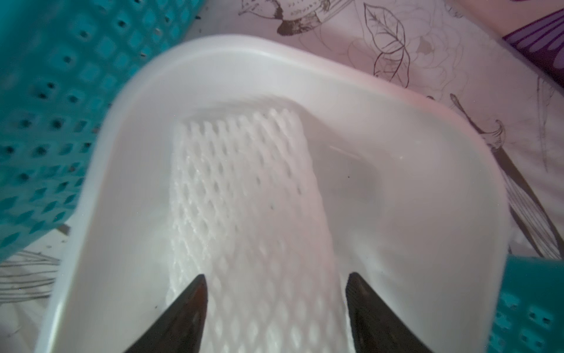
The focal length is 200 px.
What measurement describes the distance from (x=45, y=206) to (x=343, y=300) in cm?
14.6

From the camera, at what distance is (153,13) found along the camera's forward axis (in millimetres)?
92

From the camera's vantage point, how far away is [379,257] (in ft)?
0.450

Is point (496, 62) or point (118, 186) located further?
point (496, 62)

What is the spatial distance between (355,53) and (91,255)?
180mm

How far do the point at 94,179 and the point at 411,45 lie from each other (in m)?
0.203

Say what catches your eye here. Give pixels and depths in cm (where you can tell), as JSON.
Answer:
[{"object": "white tray", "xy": [304, 61], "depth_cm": 7.8}, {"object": "empty foam net", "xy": [244, 199]}]

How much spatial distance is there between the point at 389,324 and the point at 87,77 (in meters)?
0.137

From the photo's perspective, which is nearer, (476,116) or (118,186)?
(118,186)

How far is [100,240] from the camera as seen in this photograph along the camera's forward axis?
7.2 cm

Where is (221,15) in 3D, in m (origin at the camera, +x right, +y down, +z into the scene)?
(-0.037, -0.098, 0.132)

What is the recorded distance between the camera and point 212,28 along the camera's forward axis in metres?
0.132

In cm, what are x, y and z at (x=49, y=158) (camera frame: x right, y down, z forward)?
(-9.0, -0.5, 7.9)

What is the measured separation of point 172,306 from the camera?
7.3 cm

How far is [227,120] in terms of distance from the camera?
96mm

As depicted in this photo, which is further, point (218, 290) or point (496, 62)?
point (496, 62)

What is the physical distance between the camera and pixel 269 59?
7.8 cm

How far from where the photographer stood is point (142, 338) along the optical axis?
62 millimetres
